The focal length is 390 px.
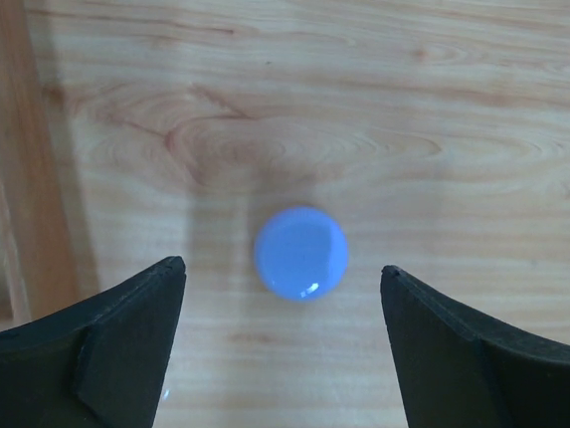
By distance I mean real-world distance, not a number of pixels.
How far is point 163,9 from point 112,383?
0.609 feet

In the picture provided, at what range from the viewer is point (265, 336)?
0.711 ft

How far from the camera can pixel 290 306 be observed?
21.7 cm

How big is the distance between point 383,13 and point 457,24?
43 millimetres

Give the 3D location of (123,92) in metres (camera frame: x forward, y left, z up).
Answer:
(0.202, 0.084, 0.063)

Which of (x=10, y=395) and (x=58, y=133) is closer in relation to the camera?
(x=10, y=395)

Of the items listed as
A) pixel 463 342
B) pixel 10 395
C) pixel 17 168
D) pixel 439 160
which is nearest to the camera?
pixel 10 395

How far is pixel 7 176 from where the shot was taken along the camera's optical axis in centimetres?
15.9

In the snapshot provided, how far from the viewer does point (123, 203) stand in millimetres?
205

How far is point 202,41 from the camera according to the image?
20.5 cm

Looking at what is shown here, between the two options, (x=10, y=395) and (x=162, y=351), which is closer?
(x=10, y=395)

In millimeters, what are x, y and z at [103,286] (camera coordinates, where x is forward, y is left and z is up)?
(206, 97, -39)

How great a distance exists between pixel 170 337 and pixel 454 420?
0.299 ft

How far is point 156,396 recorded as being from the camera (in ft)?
0.394

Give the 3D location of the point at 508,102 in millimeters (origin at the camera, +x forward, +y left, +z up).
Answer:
(223, -129, 64)

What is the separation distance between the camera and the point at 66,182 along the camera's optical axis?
20.1 centimetres

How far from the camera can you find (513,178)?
22.6cm

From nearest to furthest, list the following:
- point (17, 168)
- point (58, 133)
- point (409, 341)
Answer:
point (409, 341) → point (17, 168) → point (58, 133)

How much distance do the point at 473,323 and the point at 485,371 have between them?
0.062 feet

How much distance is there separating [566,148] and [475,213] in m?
0.067

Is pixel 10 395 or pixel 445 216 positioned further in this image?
pixel 445 216

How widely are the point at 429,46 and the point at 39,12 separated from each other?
20.6cm

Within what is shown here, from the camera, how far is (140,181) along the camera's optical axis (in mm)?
205
